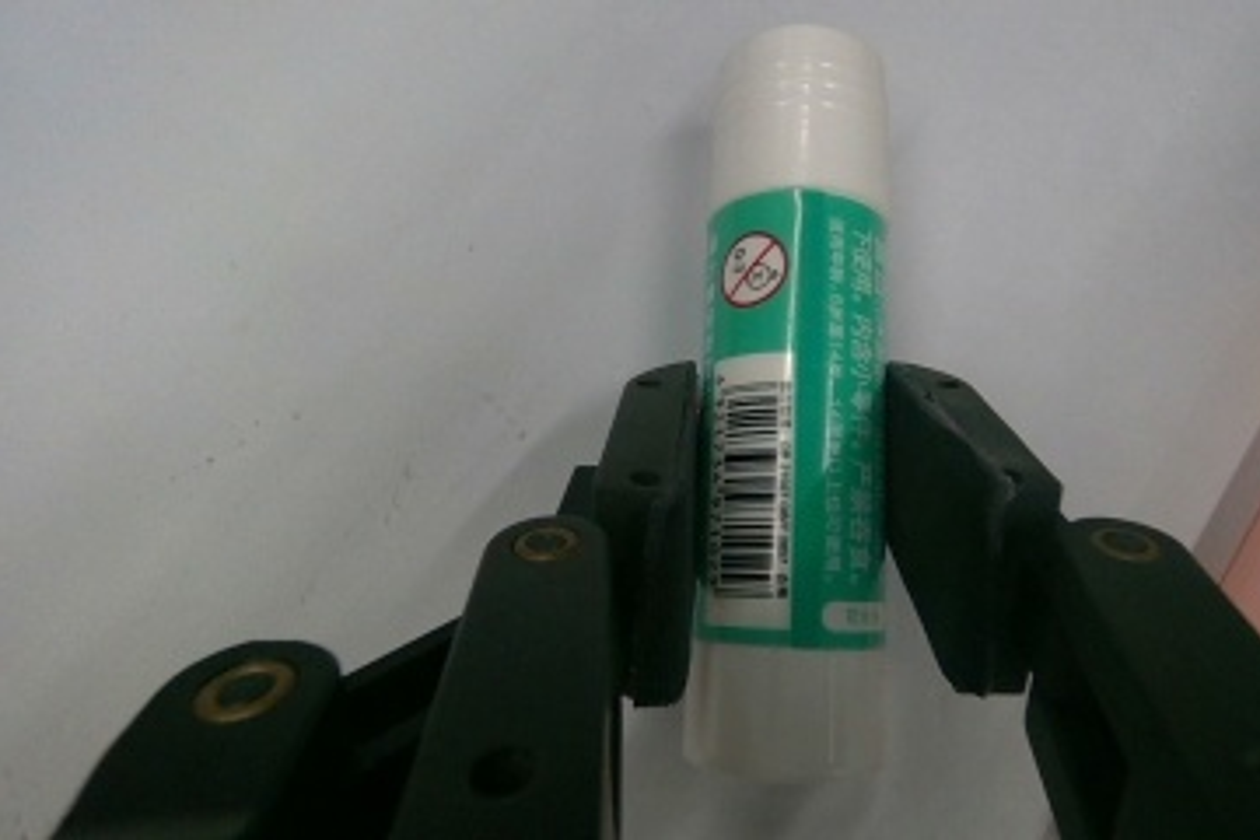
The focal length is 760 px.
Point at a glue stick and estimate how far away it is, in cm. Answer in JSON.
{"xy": [785, 659], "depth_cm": 8.1}
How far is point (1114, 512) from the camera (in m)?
0.117
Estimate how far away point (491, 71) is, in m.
0.122
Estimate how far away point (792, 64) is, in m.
0.101
